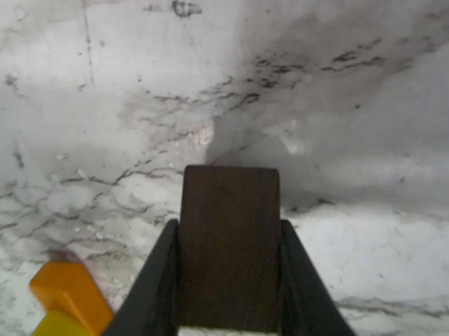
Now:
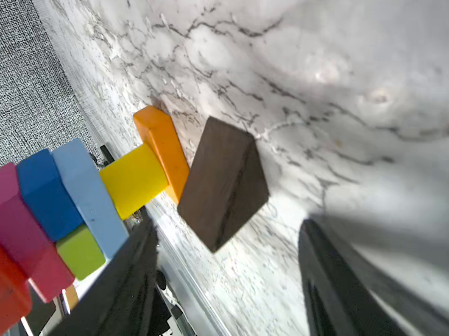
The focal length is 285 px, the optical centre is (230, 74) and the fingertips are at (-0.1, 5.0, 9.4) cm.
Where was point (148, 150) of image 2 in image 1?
[60, 314]
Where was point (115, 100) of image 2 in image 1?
out of view
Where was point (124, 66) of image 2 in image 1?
out of view
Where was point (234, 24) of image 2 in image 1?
[171, 169]
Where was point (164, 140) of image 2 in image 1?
[81, 293]
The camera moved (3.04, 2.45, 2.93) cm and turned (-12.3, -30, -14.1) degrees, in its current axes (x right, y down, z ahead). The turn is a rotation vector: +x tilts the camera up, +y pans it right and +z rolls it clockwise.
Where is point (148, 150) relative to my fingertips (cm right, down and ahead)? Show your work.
Match in image 1: (60, 314)
Lens distortion: small
Without the rotation = (60, 314) rotated by (12.3, 30, 14.1) degrees = (202, 178)
Disparity in x = 202 − 148 = 54 px
Pixels from centre = 202 − 230 = -28 px
Depth = (focal length × move right − pixels from centre × move ahead) / disparity = (285 × 3.04 − (-28) × 2.93) / 54 = (866.4 − (-82.04)) / 54 = 948.44 / 54 = 17.6 cm
Right of the camera ≈ -5.1 cm
Down from the camera ≈ 4.4 cm
From the fingertips = (right, down, depth) − fingertips = (-5.1, 4.4, 17.6) − (-0.1, 5.0, 9.4) = (-5.0, -0.6, 8.2) cm
Between the fingers? no
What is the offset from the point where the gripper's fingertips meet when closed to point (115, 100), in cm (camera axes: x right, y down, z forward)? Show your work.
Match in image 1: out of view, so can't triangulate
Estimated depth ≈ 27.9 cm
Right of the camera ≈ -11.3 cm
Down from the camera ≈ 2.4 cm
From the fingertips = (right, down, depth) − fingertips = (-11.3, 2.4, 27.9) − (-0.1, 5.0, 9.4) = (-11.2, -2.6, 18.5) cm
Between the fingers? no
